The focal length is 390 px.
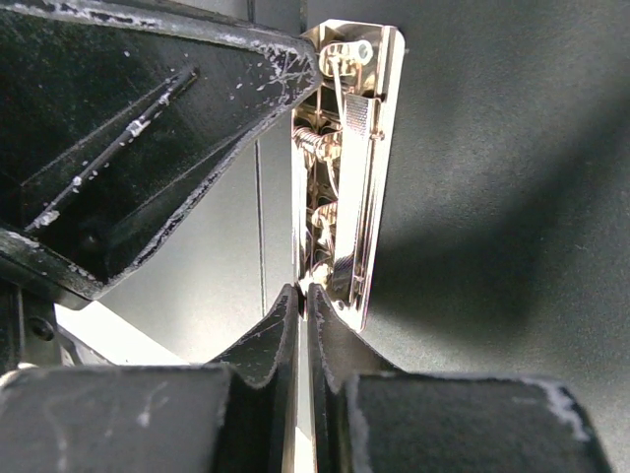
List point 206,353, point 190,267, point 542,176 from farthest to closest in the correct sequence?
point 206,353, point 190,267, point 542,176

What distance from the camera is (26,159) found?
0.266ft

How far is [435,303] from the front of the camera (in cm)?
13.5

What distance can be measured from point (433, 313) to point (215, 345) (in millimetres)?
149

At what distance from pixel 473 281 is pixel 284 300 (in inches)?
2.41

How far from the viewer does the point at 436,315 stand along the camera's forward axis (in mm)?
137

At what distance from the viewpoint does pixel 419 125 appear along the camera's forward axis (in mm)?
110

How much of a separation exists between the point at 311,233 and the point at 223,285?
0.264ft

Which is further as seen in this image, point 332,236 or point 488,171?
point 332,236

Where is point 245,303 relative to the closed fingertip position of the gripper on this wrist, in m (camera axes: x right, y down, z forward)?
(-0.031, 0.013, 0.049)

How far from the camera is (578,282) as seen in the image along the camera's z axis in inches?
4.17

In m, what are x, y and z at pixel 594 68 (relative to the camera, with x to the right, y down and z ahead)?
(0.062, -0.037, 0.083)

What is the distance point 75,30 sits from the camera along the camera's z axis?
76 mm

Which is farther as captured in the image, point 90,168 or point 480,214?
point 480,214

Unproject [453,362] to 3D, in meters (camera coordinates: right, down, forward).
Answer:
(0.052, 0.046, 0.142)

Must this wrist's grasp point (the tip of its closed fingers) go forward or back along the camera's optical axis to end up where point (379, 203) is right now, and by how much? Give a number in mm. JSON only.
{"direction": "back", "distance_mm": 22}

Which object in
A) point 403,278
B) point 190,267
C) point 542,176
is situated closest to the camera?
point 542,176

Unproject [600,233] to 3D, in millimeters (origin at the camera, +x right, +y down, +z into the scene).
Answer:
(74, -1, 98)

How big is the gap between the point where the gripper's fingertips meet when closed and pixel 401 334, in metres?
0.042

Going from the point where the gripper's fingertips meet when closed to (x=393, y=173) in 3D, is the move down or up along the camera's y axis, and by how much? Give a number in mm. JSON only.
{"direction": "up", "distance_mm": 41}

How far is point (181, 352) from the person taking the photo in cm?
26.8

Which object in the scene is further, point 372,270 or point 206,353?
point 206,353

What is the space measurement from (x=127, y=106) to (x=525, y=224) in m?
0.107

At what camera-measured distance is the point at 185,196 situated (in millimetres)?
104

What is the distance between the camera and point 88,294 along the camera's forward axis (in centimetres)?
10.0

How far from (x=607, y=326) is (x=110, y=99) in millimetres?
141

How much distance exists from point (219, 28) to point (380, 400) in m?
0.088
